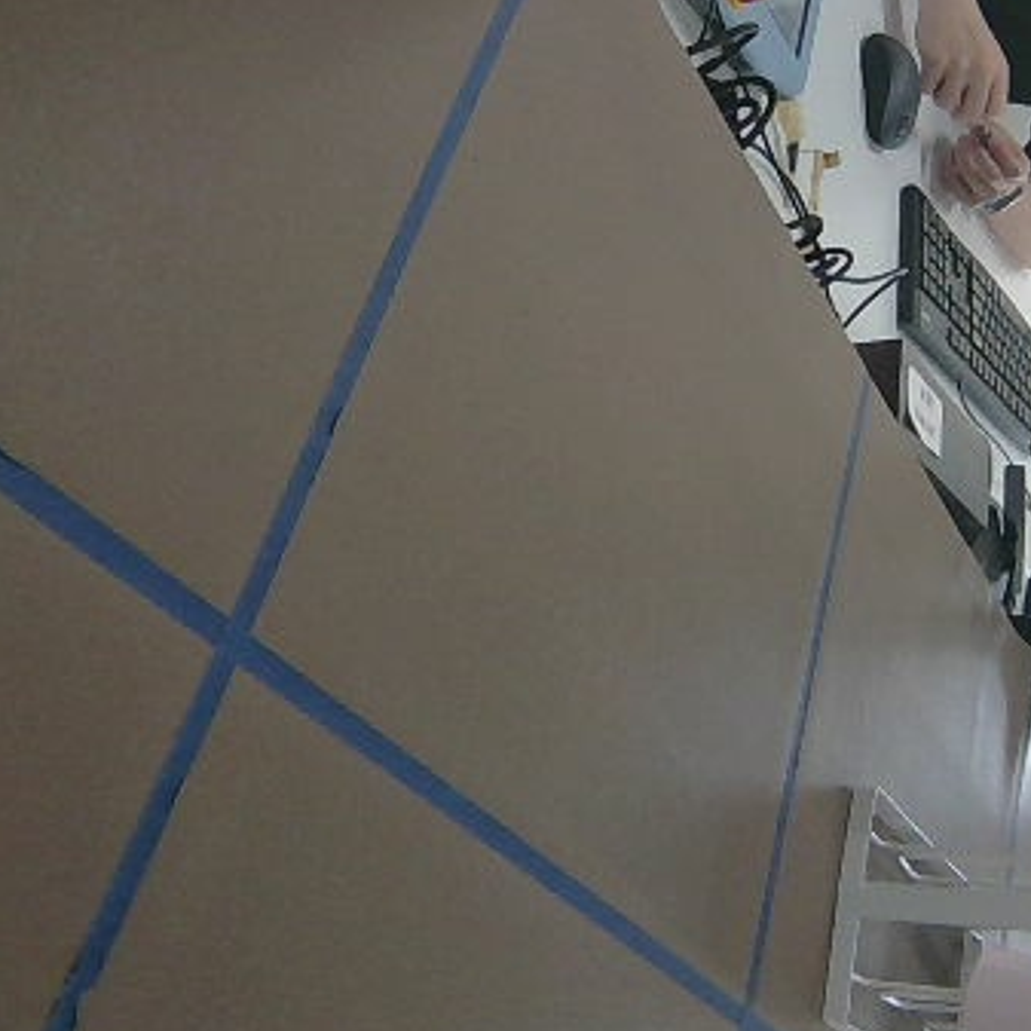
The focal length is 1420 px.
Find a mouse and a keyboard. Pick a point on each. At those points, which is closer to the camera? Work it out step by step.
Mouse: at (891, 74), depth ≈ 126.7 cm
Keyboard: at (959, 316), depth ≈ 139.8 cm
Compare the depths: 126.7 < 139.8
Answer: mouse
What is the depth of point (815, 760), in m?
0.792
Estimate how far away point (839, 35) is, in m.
1.231
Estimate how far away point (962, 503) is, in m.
1.193
